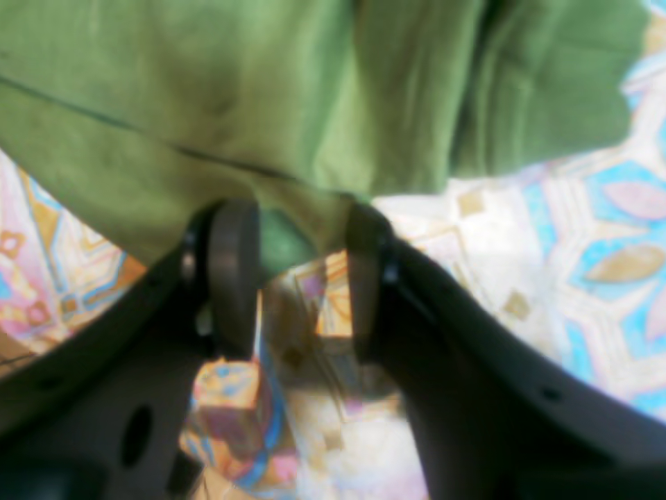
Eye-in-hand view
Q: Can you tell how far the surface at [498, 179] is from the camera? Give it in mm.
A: 114 millimeters.
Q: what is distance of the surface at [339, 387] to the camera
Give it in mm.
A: 134 millimeters.
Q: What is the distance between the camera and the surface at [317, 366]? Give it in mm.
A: 135 millimeters.
